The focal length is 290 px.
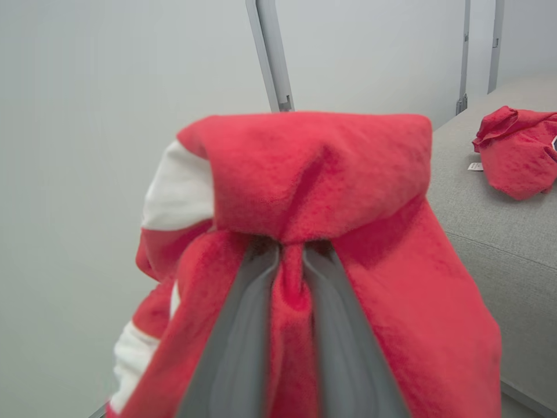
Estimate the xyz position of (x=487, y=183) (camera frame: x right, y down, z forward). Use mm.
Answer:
(339, -42, 434)

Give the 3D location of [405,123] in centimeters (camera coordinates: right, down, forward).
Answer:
(4.8, -3.2, 10.2)

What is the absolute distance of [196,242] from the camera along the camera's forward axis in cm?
9.4

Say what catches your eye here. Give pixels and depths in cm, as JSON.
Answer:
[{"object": "cloth", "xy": [321, 174], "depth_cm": 8.4}]

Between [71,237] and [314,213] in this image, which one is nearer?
[314,213]

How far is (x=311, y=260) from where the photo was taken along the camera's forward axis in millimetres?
80

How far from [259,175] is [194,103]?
556 mm

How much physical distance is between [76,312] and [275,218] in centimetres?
61.6

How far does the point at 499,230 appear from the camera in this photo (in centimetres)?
36.7

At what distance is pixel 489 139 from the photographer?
16.64 inches

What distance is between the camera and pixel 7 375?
492mm

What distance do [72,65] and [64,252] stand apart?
1.007ft

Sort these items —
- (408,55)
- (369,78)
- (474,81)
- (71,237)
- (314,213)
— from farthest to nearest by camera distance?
(474,81) → (408,55) → (369,78) → (71,237) → (314,213)

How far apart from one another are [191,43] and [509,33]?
4.291ft

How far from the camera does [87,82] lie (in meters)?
0.456

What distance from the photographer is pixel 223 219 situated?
8.6cm

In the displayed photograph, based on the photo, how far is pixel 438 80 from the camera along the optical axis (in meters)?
1.186

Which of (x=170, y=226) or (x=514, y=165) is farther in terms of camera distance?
(x=514, y=165)
